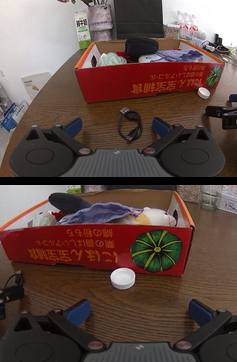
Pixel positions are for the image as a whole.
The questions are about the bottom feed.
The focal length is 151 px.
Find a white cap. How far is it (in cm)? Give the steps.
Position in the image: (123, 278)
Opposite edges: (110, 278), (135, 278)
Size in pixels = 135 − 110 = 25 px
Real size ≈ 3.0 cm
Distance from the camera = focal length × real size / size in pixels = 151 × 3.0 / 25 = 18.1 cm
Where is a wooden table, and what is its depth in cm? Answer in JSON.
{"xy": [231, 273], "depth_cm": 20.0}
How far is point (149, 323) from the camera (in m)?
0.143
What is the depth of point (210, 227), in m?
0.335
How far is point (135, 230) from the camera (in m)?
0.157
